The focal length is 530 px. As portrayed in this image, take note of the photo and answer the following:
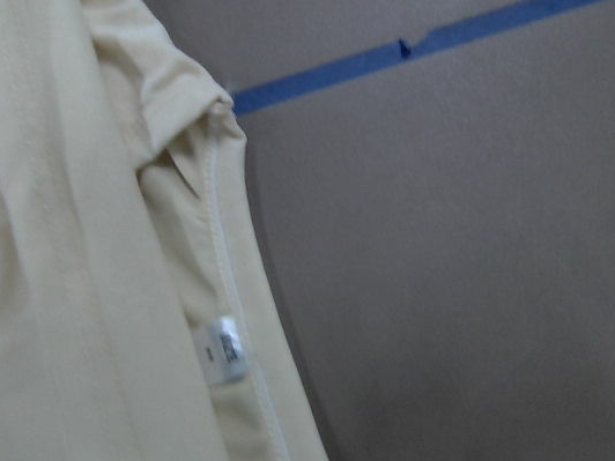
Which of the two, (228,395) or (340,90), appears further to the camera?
(340,90)

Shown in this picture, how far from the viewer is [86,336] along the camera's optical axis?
0.18 metres

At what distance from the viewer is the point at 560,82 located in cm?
19.5

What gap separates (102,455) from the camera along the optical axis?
0.17m

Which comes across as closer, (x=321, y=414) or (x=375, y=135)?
(x=321, y=414)

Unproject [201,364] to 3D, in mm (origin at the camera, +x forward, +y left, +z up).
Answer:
(184, 36, -46)

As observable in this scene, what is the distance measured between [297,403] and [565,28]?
16.9 cm

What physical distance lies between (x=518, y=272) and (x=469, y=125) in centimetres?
5.6

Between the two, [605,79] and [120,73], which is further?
[120,73]

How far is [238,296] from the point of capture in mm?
189

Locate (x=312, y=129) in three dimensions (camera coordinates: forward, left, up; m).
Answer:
(0.205, -0.002, 0.039)

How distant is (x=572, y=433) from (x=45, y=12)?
0.785ft

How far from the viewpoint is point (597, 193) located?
18.3cm

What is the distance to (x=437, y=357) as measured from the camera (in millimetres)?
177

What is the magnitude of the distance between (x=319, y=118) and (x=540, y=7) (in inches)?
3.73

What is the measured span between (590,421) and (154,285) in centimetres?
14.9

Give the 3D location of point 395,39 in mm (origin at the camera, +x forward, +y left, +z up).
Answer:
(209, -35, 75)

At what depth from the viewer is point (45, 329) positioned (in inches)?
7.29

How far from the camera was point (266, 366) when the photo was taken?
0.18 meters

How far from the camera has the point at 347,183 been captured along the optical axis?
0.20 metres

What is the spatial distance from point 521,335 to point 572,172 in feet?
0.20
